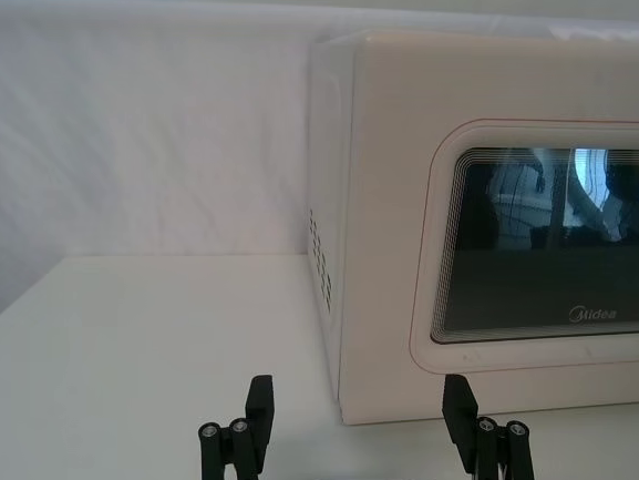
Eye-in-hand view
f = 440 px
Give the depth of the point at (288, 442) relative to the camera. Give it in millimetres. Just the number.
Answer:
293
how far away is the point at (559, 320) from the point at (185, 74)
Give it in millimetres. Just the number.
Answer:
427
Give the depth of the point at (141, 340) relative to the camera. Give it in millimetres. Just the number.
Answer:
391
Which is nearer to us in this shot, the point at (155, 457) or the point at (125, 59)?
Answer:
point at (155, 457)
